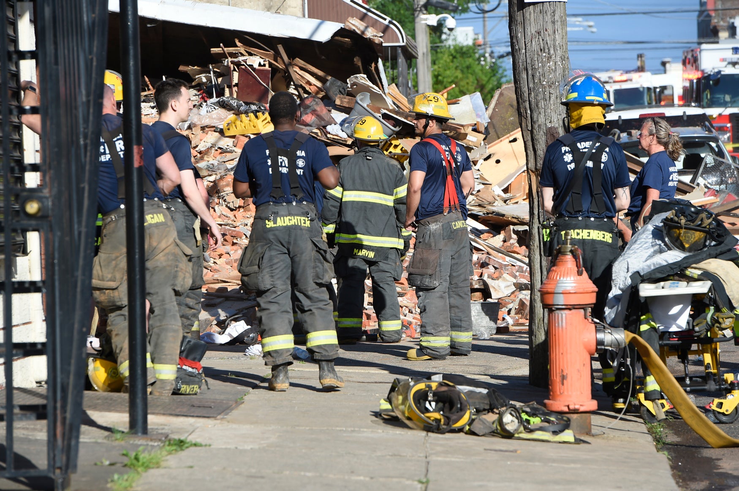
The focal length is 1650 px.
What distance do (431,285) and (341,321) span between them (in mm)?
2691

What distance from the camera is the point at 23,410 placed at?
6672 millimetres

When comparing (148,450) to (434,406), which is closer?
(148,450)

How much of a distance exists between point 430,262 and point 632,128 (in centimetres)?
1784

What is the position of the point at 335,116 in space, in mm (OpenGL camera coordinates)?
(-584, 2220, -28375)

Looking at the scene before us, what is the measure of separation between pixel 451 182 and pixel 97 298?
223 inches

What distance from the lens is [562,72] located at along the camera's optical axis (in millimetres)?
12187

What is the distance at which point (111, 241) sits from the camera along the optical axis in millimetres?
9969

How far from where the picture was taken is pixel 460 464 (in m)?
7.93

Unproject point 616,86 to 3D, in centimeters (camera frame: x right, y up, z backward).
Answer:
(688, 442, -4600)

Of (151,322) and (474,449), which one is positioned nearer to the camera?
(474,449)

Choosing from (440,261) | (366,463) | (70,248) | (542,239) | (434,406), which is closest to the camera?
(70,248)

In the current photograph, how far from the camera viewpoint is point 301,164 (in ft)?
37.9

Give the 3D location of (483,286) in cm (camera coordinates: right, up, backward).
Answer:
(148, -53, -2141)

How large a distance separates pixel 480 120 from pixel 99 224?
1958cm

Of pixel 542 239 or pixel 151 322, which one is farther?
pixel 542 239

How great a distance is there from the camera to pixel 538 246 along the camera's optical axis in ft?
41.3

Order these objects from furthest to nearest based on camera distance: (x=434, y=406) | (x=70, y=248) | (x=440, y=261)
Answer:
1. (x=440, y=261)
2. (x=434, y=406)
3. (x=70, y=248)

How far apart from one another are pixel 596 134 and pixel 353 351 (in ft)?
17.2

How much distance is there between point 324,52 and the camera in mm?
33062

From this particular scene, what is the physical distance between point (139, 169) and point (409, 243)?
9.53 metres

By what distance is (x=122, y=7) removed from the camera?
809cm

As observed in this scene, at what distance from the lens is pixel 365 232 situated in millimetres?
16500
